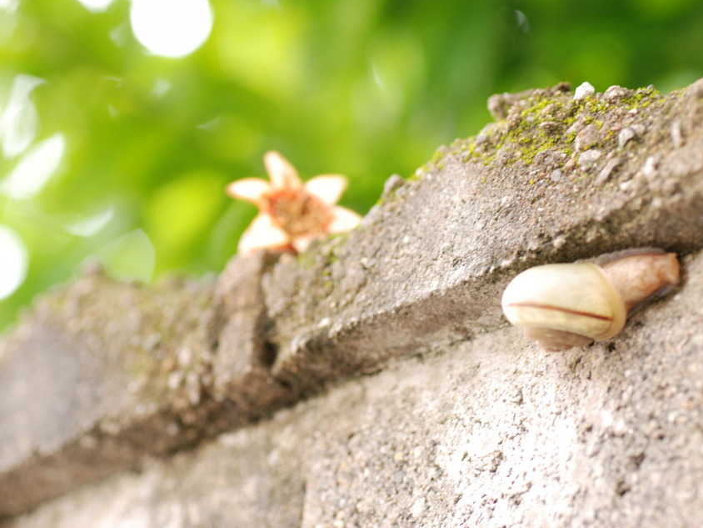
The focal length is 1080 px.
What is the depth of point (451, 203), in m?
0.228
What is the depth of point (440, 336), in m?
0.234
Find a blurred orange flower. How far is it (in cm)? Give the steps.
Position in the image: (291, 208)
Opposite edges: (228, 194), (360, 216)
Apparent size = √((360 - 228)² + (216 - 194)²) = 134 px
Real size ≈ 3.5 cm
Depth = focal length · real size / apparent size = 1080 · 3.5 / 134 = 28.2 cm
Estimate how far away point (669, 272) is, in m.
0.202
